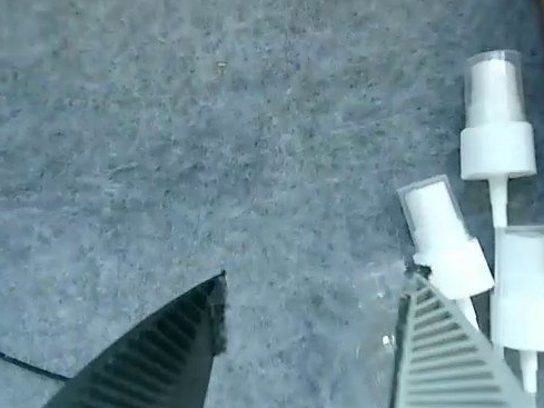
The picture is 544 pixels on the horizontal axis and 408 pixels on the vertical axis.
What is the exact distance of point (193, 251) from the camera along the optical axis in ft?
0.652

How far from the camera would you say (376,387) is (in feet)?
0.633

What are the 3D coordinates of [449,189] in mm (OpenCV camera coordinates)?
(61, -5, 177)

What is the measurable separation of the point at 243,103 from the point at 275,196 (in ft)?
0.124

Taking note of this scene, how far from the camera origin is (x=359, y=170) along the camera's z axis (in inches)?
7.54

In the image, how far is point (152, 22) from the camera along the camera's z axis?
0.198 m

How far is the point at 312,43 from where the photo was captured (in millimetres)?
192

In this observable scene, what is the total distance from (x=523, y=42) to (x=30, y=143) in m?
0.193

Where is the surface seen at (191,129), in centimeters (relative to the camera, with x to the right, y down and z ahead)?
(-3.2, -2.9, 19.7)

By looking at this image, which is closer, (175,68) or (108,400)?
(108,400)

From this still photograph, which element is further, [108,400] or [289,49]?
[289,49]

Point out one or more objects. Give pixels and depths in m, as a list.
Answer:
- grey desk [109,117]: 0.201 m

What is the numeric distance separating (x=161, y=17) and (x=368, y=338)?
14.8cm

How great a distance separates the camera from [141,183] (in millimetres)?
200

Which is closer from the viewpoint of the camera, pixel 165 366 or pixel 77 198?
pixel 165 366

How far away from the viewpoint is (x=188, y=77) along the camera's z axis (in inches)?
7.76

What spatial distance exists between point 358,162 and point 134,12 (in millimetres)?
106

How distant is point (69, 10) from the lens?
0.202 meters
